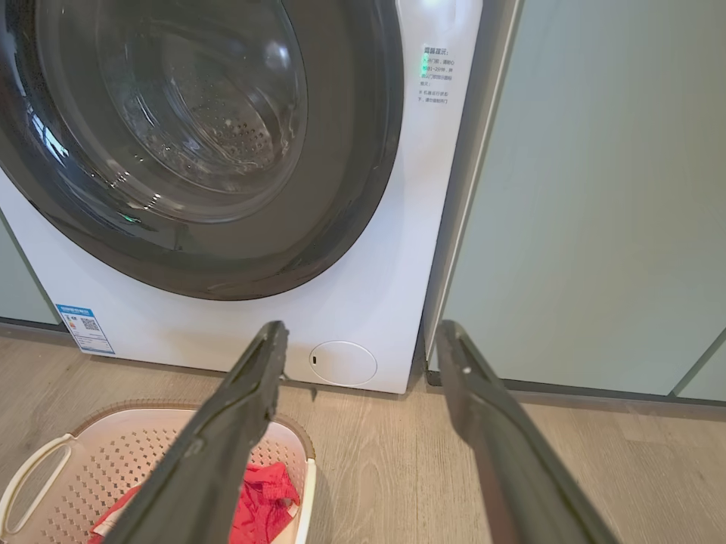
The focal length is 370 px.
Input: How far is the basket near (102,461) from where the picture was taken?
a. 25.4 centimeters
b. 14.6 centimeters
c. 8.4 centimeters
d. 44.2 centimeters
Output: d
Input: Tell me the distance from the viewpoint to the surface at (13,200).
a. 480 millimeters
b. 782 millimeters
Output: a
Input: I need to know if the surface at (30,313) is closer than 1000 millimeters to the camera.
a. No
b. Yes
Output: b
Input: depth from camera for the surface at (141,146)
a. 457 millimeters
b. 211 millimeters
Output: a
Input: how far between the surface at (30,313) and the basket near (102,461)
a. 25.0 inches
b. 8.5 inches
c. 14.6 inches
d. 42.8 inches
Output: c
